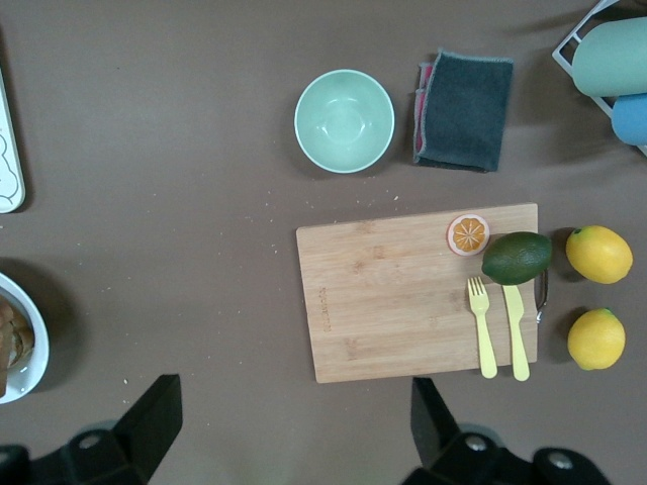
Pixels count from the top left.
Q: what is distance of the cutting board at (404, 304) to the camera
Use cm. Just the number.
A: 55.6
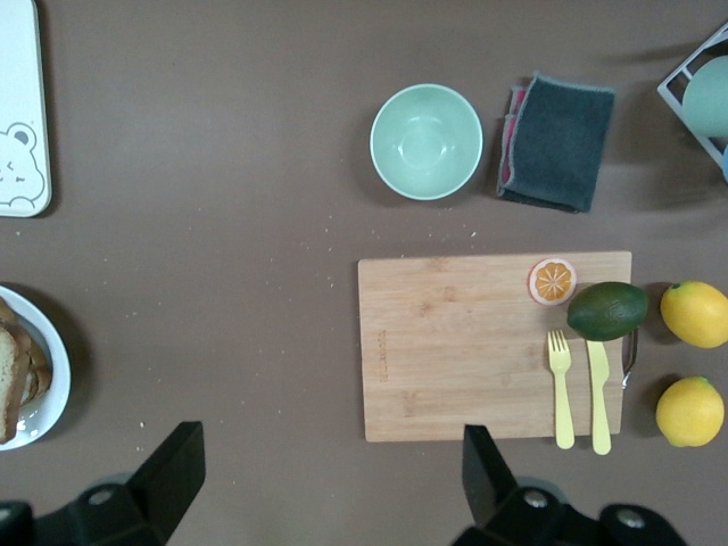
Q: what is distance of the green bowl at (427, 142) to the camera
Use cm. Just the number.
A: 50.7
